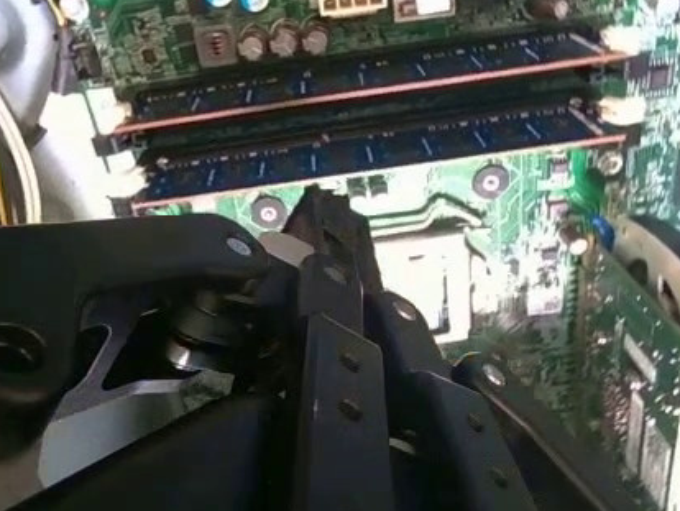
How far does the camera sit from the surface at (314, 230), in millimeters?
about 136 mm
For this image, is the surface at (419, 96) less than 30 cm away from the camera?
yes
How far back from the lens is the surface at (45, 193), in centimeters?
about 22.2 cm
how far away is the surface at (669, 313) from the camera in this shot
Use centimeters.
about 18.5 cm
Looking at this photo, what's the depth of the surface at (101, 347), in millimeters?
about 93 mm
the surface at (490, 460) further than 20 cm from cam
no
